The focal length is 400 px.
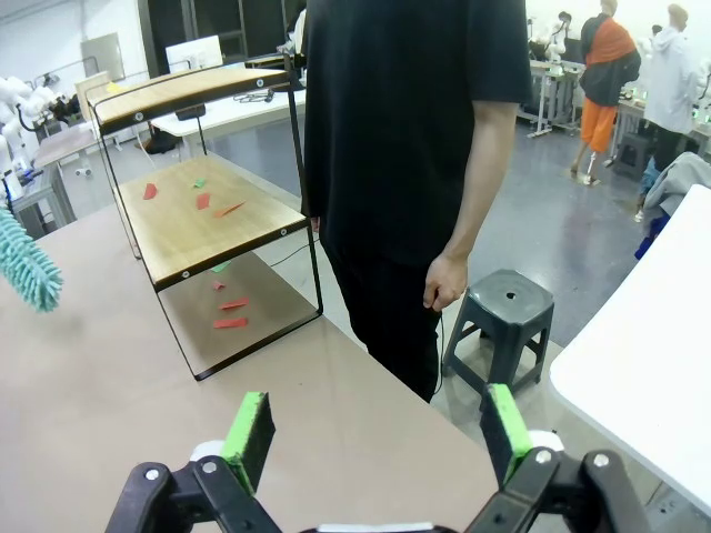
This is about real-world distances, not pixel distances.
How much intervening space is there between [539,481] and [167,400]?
0.496 m

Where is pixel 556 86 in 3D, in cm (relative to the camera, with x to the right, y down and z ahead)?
(222.8, -212.1, 372.1)

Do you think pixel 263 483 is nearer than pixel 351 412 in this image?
Yes

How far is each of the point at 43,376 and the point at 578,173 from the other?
3697 millimetres

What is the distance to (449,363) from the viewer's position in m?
1.456

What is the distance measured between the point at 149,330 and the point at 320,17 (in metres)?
0.576

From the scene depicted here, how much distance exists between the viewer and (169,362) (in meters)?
0.521

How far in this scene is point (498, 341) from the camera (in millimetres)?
1207

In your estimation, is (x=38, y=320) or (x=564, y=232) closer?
(x=38, y=320)

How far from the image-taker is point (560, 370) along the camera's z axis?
18.40 inches

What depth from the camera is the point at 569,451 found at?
3.699ft

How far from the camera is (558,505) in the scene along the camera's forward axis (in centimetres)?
8.6

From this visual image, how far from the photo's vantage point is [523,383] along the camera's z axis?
1.369 meters

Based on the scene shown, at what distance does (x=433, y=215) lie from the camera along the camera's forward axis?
60.3cm

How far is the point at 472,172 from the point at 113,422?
0.600m

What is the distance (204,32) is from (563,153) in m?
5.578

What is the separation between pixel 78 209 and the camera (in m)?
2.998

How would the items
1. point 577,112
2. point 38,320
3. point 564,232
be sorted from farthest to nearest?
1. point 577,112
2. point 564,232
3. point 38,320

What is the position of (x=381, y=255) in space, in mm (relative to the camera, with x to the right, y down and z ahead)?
(44, -35, 684)

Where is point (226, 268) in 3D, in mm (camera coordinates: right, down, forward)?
(-237, -15, 705)

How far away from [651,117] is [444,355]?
2206 mm

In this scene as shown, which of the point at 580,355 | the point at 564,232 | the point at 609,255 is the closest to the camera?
the point at 580,355

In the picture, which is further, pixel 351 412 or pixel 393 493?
pixel 351 412
